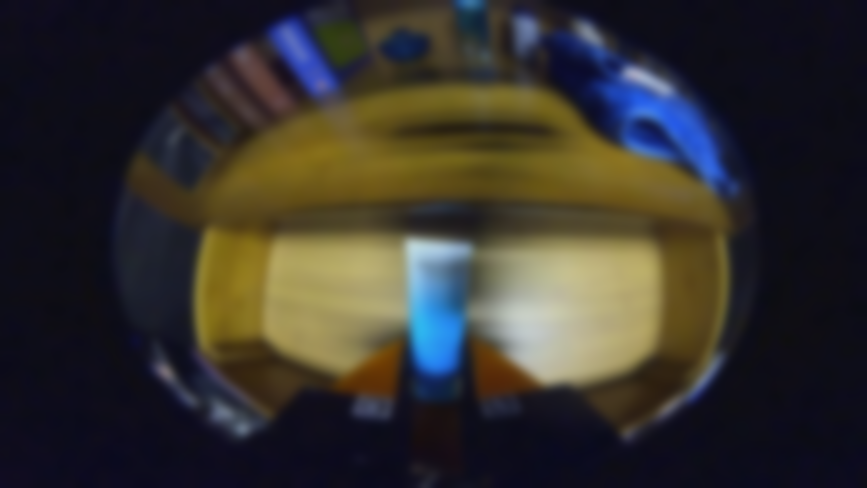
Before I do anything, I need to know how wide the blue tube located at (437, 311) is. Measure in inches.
1.1
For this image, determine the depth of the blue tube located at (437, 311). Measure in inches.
4.1
